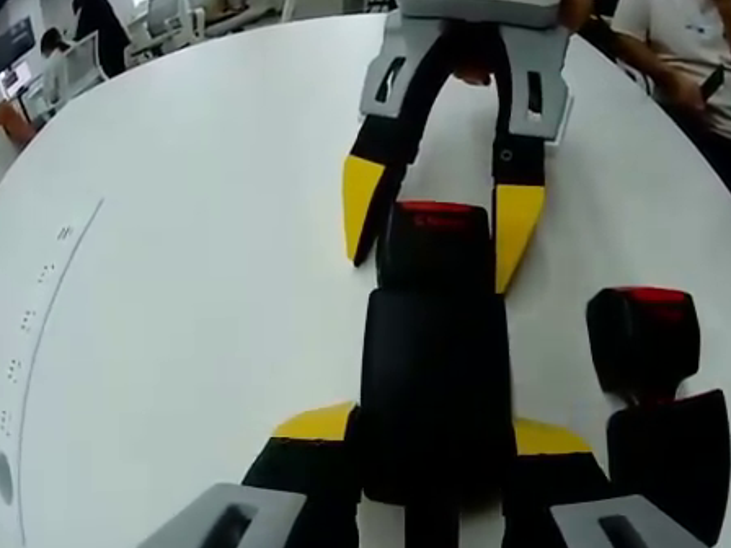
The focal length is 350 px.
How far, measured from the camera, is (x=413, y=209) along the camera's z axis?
0.152 metres

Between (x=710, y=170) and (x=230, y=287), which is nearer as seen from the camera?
(x=230, y=287)

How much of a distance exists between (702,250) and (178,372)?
1.052 feet

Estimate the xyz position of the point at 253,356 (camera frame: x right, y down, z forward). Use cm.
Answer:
(-5.1, 3.7, 14.9)

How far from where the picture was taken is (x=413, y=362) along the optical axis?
10.9cm

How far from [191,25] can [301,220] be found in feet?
7.947

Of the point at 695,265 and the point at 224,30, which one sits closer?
the point at 695,265

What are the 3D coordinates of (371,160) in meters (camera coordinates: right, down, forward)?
(0.002, -0.054, 0.159)

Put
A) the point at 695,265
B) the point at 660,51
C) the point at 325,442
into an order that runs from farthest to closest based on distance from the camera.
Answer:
the point at 660,51 → the point at 695,265 → the point at 325,442

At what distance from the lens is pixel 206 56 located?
0.433m

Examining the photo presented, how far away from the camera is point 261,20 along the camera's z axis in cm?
179.9

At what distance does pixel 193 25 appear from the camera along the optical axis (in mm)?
1621

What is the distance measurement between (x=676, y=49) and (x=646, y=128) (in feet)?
2.360

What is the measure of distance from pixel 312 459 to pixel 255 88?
34.7cm

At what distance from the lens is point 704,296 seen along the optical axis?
0.131 m

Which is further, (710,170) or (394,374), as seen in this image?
(710,170)

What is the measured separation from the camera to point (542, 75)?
12.3 cm

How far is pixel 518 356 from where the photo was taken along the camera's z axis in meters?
0.134

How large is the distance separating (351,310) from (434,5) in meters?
0.149

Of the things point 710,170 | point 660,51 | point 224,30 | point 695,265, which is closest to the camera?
point 695,265

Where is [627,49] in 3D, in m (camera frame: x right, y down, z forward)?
(0.675, -0.611, 0.579)

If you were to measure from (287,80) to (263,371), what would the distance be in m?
0.294

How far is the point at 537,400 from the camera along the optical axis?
12.2 cm
